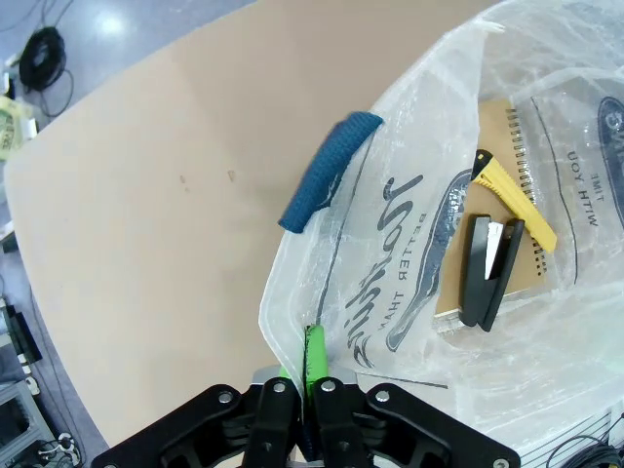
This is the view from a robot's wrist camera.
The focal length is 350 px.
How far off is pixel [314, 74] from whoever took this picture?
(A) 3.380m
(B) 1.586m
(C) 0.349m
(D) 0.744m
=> C
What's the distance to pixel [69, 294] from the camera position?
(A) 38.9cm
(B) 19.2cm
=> A
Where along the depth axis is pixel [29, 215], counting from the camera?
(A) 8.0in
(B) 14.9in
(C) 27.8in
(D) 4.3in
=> B
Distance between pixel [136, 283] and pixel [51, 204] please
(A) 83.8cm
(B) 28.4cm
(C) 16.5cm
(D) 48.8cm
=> C
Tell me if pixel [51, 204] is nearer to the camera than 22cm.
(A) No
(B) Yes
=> A
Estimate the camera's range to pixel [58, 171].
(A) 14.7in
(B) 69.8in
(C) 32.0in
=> A
